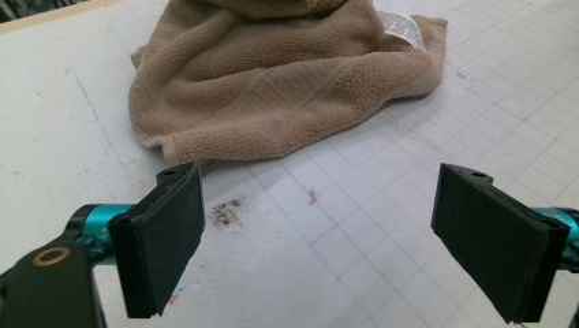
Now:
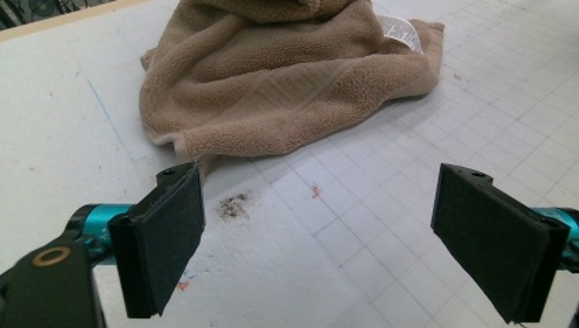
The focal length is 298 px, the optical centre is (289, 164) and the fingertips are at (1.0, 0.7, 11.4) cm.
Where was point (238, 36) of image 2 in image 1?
[232, 33]
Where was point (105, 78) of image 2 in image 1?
[95, 77]
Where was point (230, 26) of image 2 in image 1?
[223, 22]
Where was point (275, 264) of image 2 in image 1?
[269, 275]
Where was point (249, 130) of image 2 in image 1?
[242, 133]
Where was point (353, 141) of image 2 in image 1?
[353, 143]
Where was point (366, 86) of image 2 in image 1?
[366, 86]
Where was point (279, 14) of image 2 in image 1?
[275, 9]
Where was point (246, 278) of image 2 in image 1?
[239, 290]
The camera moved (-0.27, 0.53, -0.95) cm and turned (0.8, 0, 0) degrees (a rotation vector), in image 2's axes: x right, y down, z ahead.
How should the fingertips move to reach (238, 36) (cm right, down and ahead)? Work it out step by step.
Same point in image 1: (232, 33)
Lens distortion: small
With the camera's turn undone = (232, 33) rotated by (-0.8, 0, 0) degrees = (232, 38)
Parallax in x = 232 − 238 = -6 px, too small to triangulate
Depth by eye ≈ 24.7 cm
Right of the camera = (x − centre x) × depth ÷ focal length = (238 − 289) × 24.7 ÷ 298 = -4.2 cm
Down from the camera = (y − centre y) × depth ÷ focal length = (36 − 164) × 24.7 ÷ 298 = -10.6 cm
From the fingertips = (right, down, depth) − fingertips = (-4.2, -10.6, 24.7) − (1.0, 0.7, 11.4) = (-5.2, -11.3, 13.3) cm
Is that point where the fingertips would close? no
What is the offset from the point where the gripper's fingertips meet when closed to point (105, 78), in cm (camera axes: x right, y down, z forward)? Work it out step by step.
Same point in image 1: (95, 77)
Lens distortion: small
With the camera's turn undone = (95, 77) rotated by (-0.8, 0, 0) degrees = (96, 81)
Parallax in x = 96 − 105 = -9 px, too small to triangulate
Depth by eye ≈ 28.0 cm
Right of the camera ≈ -17.5 cm
Down from the camera ≈ -8.1 cm
From the fingertips = (right, down, depth) − fingertips = (-17.5, -8.1, 28.0) − (1.0, 0.7, 11.4) = (-18.5, -8.8, 16.6) cm
Is that point where the fingertips would close? no
